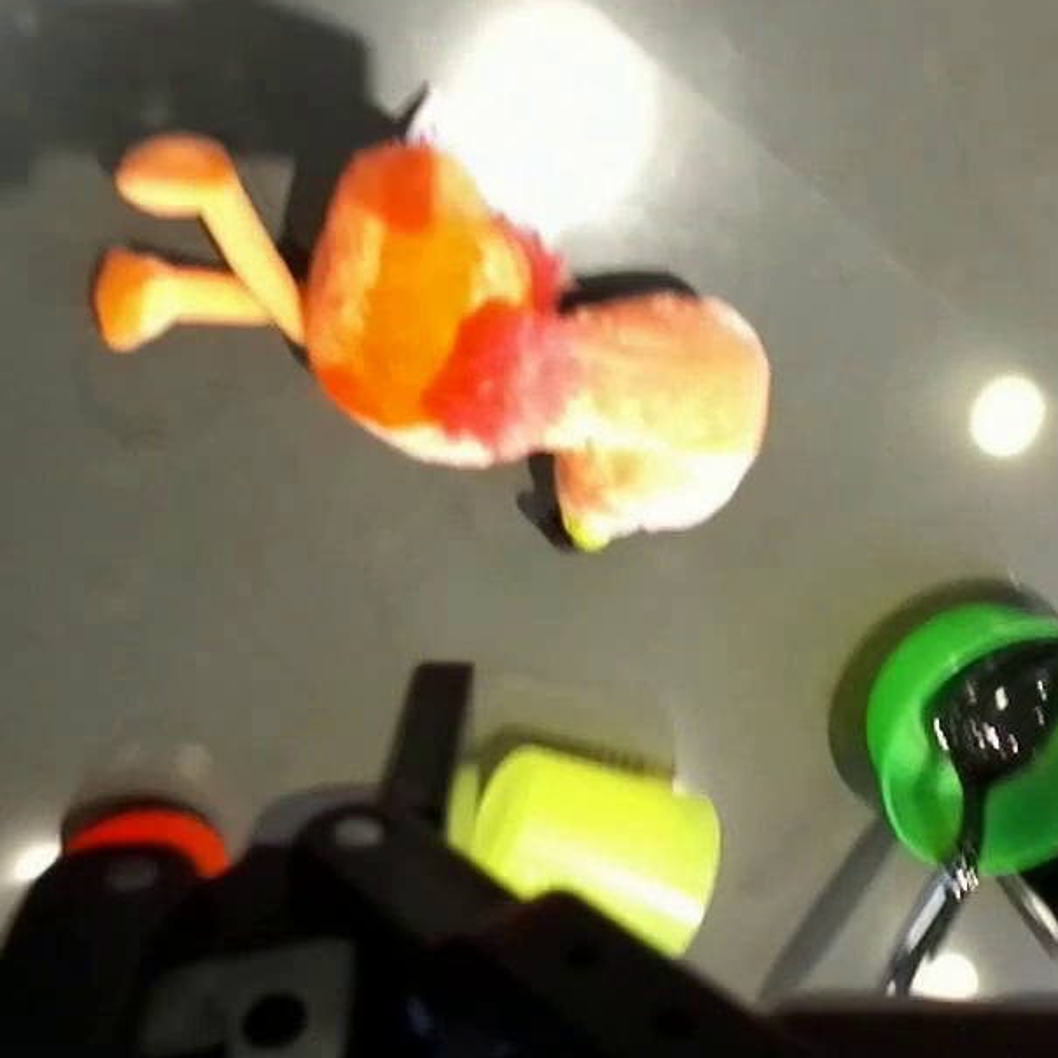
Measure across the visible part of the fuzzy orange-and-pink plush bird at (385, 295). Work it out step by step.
True span ≈ 22.7 cm
Endpoints: (117, 182), (755, 451)
Apparent span = √((755 - 117)² + (451 - 182)²) = 692 px
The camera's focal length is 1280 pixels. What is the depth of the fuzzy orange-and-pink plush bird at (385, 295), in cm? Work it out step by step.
Distance = focal length · true span / apparent span = 1280 · 22.7 / 692 = 42.0 cm
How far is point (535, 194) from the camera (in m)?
0.455
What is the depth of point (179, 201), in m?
0.403
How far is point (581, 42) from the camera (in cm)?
43.9
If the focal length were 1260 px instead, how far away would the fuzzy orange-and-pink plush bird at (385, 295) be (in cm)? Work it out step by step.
Distance = focal length · true span / apparent span = 1260 · 22.7 / 692 = 41.3 cm
